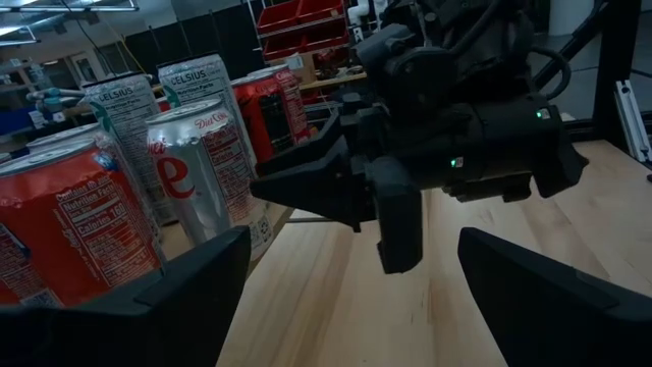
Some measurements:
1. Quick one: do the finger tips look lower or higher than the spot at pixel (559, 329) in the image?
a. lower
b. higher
b. higher
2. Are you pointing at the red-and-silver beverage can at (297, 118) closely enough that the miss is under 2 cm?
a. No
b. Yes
a. No
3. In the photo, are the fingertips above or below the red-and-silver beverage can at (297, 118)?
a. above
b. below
b. below
